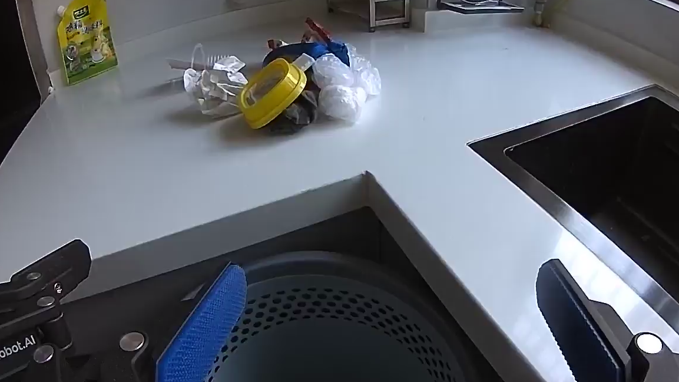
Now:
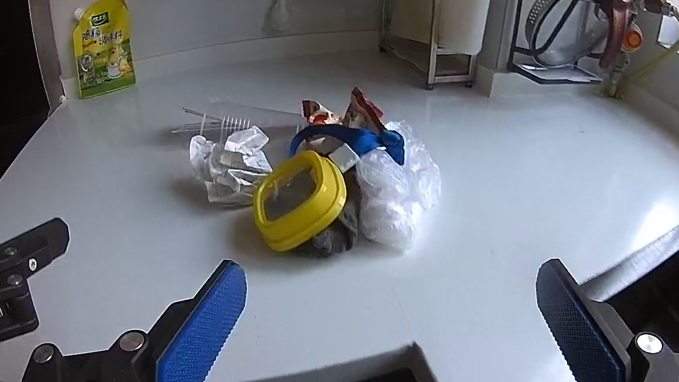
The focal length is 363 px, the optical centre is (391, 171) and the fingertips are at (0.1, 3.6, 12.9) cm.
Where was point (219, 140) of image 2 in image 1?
[207, 69]
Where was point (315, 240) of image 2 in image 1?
[286, 113]
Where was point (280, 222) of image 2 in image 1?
[258, 104]
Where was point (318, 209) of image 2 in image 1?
[286, 89]
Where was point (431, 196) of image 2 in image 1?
[372, 84]
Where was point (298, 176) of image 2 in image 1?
[270, 78]
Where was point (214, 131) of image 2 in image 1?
[202, 64]
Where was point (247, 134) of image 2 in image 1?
[228, 61]
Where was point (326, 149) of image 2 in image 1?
[290, 59]
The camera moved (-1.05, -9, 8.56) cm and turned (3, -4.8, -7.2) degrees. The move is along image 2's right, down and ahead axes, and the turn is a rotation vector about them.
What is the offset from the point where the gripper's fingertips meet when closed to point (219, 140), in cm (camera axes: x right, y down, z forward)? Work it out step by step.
In image 1: (207, 69)
Lens distortion: too large to triangulate
Depth by eye: about 29.5 cm
Right of the camera: about -15.2 cm
Down from the camera: about -2.8 cm
From the fingertips = (right, down, depth) - fingertips = (-15.2, -2.8, 29.5) - (0.1, 3.6, 12.9) = (-15.3, -6.4, 16.6) cm
If I closed now, would that point be between the fingertips? no
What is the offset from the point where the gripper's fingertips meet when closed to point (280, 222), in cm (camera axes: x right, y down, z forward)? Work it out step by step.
In image 1: (258, 104)
Lens distortion: too large to triangulate
Depth by eye: about 22.7 cm
Right of the camera: about -7.2 cm
Down from the camera: about 3.3 cm
From the fingertips = (right, down, depth) - fingertips = (-7.2, 3.3, 22.7) - (0.1, 3.6, 12.9) = (-7.3, -0.3, 9.8) cm
If I closed now, would that point be between the fingertips? no
